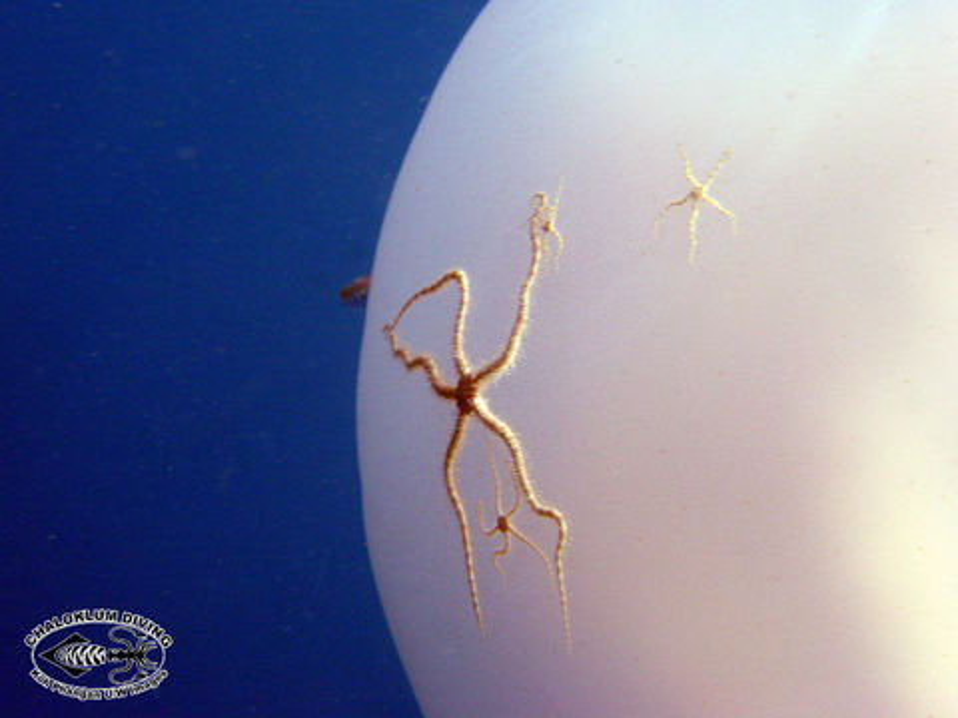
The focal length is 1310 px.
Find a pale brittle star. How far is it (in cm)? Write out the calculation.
Position in the image: (476, 399)
Opposite edges: (483, 631), (531, 200)
Apparent size = √((531 - 483)² + (631 - 200)²) = 434 px
Actual size ≈ 7.0 cm
Distance = focal length · actual size / apparent size = 1310 · 7.0 / 434 = 21.1 cm
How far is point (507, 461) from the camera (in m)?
0.208
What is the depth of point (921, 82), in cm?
19.7
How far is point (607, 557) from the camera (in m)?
0.204
